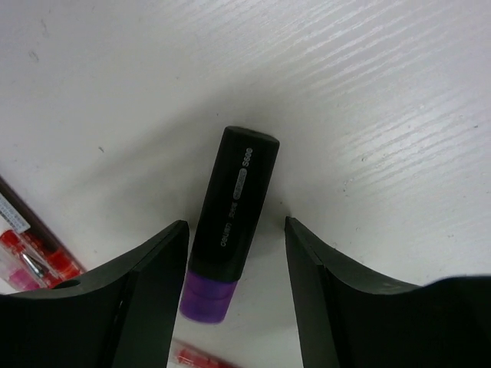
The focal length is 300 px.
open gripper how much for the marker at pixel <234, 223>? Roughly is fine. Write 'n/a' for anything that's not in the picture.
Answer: 3 cm
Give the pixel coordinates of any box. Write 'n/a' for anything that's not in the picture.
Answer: n/a
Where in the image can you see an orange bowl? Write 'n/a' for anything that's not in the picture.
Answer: n/a
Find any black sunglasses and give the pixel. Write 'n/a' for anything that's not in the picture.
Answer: n/a
